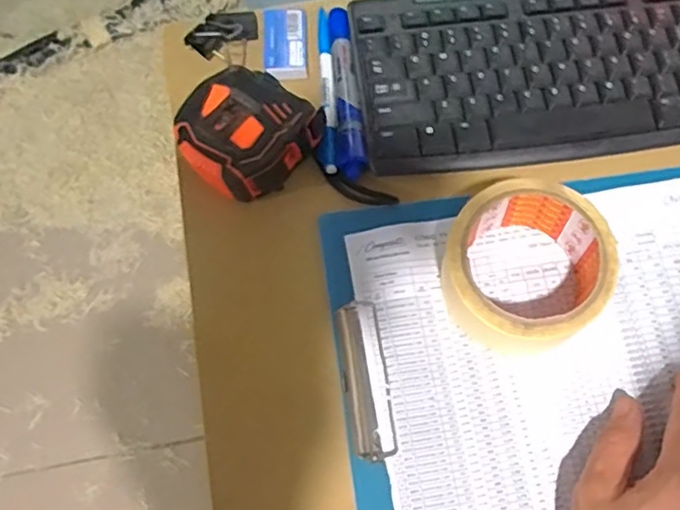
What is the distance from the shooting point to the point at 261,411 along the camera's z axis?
1.221ft

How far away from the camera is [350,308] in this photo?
1.256 feet

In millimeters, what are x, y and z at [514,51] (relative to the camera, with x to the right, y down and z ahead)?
(123, -142, 425)

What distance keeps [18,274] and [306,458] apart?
1.564 m

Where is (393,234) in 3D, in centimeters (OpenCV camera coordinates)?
(3.6, -1.3, 39.8)

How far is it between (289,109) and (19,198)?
5.269 feet

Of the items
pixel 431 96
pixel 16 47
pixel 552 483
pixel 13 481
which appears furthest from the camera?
pixel 16 47

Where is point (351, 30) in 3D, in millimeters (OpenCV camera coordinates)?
(9, -159, 446)

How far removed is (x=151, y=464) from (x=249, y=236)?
1217 millimetres

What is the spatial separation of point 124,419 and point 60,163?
73.9 cm

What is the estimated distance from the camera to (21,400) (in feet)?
5.116

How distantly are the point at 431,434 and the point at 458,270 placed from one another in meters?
0.099

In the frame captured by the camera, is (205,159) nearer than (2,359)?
Yes

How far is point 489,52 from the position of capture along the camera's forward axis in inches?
16.81

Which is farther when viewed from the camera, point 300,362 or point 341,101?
point 341,101

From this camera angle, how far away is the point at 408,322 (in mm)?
376

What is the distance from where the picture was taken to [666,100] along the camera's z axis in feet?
1.313

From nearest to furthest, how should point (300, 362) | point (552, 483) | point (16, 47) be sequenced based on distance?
point (552, 483) → point (300, 362) → point (16, 47)

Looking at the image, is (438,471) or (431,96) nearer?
(438,471)

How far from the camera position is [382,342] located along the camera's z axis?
37.2 cm

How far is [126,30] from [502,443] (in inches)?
80.39

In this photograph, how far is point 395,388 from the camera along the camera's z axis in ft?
1.185

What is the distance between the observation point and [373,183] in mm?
413
